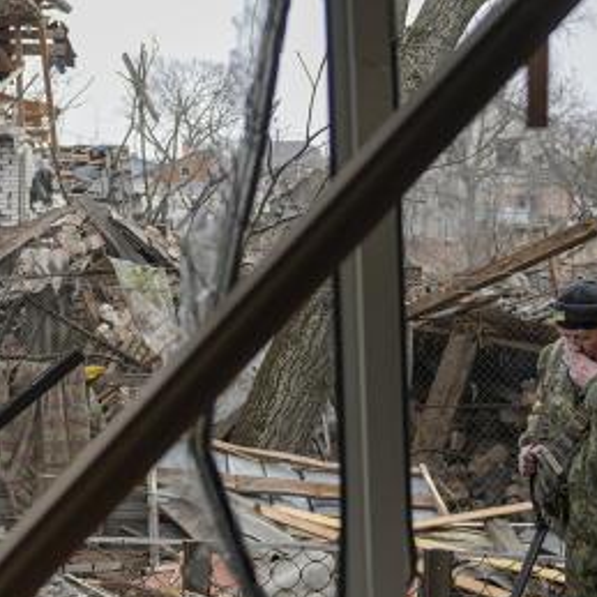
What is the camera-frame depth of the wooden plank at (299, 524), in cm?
503.1
